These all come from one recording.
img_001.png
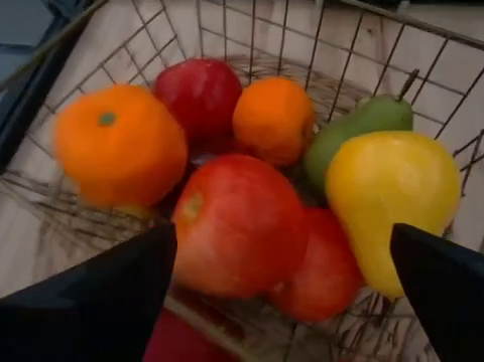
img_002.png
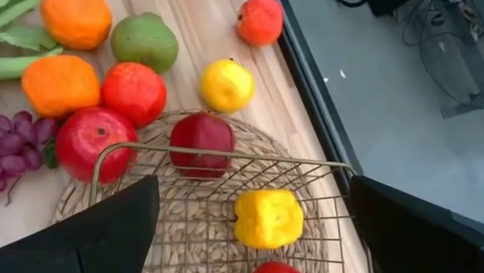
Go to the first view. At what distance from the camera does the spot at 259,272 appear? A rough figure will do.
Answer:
It's roughly 0.16 m from the lens.
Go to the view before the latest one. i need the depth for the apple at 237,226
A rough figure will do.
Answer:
The camera is 0.15 m from the apple at 237,226.
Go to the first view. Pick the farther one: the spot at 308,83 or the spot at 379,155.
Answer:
My answer is the spot at 308,83.
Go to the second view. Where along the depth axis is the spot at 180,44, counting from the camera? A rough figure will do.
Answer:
It's roughly 0.43 m from the lens.
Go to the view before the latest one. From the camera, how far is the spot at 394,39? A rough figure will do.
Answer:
Roughly 0.39 m.
